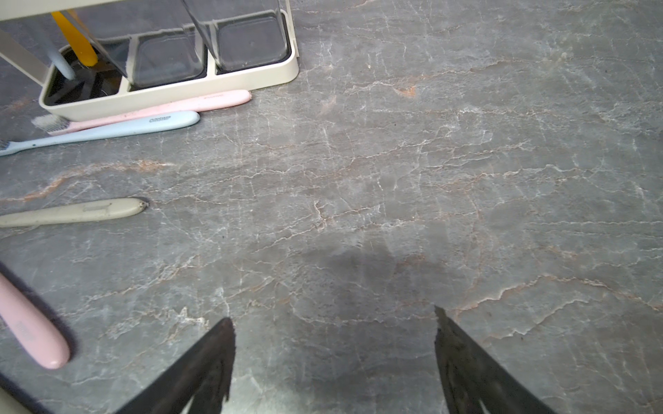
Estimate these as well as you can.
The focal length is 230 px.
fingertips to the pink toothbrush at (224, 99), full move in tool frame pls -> 10.2 cm to the left / 7.0 cm up / 16.7 cm forward
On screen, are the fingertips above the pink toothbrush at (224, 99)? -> no
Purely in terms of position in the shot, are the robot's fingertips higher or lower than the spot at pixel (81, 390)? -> higher
